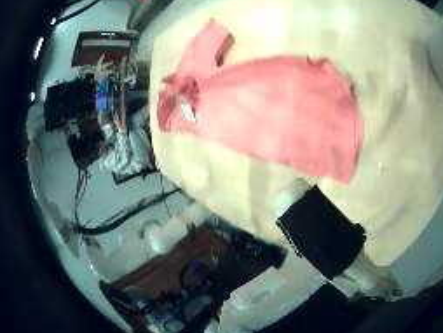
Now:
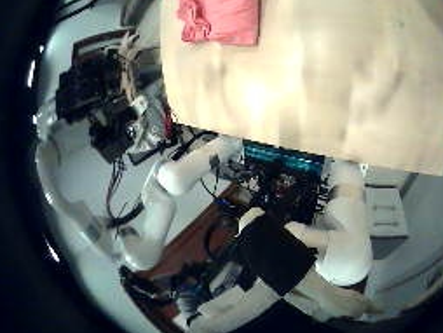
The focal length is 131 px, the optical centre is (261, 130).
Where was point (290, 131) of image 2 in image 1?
[254, 225]
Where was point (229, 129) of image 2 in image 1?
[204, 203]
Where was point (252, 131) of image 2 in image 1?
[223, 213]
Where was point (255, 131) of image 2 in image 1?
[226, 214]
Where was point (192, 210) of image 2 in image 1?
[167, 237]
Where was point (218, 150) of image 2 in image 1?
[194, 220]
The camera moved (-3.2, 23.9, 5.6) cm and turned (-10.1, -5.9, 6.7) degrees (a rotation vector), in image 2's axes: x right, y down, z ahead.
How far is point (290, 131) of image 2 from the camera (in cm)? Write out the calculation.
In image 1: (254, 225)
Lens distortion: too large to triangulate
Estimated depth ~ 36.8 cm
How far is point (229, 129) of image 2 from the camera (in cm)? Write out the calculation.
In image 1: (204, 203)
Lens distortion: too large to triangulate
Estimated depth ~ 48.7 cm
